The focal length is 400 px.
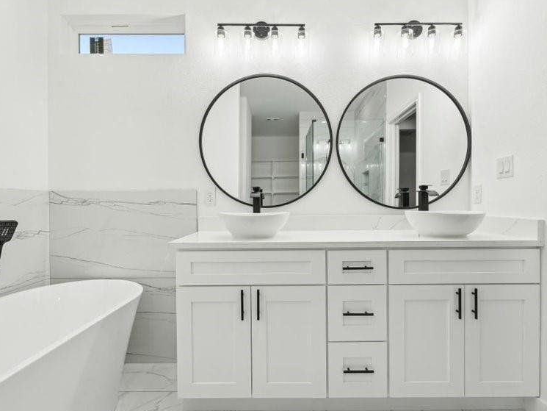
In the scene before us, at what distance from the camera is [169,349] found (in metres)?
2.57

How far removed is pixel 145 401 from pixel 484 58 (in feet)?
9.05

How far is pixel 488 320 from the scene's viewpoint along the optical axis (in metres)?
1.90

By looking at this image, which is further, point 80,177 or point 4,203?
point 80,177

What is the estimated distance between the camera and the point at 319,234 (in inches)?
89.9

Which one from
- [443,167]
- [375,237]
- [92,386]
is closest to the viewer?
[92,386]

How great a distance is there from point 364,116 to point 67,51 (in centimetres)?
196

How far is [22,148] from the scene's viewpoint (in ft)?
7.61

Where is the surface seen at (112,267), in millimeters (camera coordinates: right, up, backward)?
(-1032, -396, -2562)

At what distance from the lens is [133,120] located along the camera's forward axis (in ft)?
8.36

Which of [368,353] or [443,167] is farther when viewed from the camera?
[443,167]

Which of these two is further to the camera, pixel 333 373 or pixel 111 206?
pixel 111 206

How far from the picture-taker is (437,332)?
1.91 metres

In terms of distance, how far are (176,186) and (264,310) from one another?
1061 mm

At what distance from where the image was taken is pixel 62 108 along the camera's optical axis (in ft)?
8.37

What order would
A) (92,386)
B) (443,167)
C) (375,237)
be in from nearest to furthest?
1. (92,386)
2. (375,237)
3. (443,167)

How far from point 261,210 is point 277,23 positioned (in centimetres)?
121

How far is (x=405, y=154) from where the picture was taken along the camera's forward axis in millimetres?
2505

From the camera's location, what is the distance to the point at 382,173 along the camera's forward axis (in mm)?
2523

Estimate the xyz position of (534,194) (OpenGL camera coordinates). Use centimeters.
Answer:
(128, 5, -193)

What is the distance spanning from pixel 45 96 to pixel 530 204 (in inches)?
113

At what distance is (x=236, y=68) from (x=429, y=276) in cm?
170

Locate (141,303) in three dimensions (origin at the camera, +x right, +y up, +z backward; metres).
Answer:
(-0.85, -0.63, -2.57)
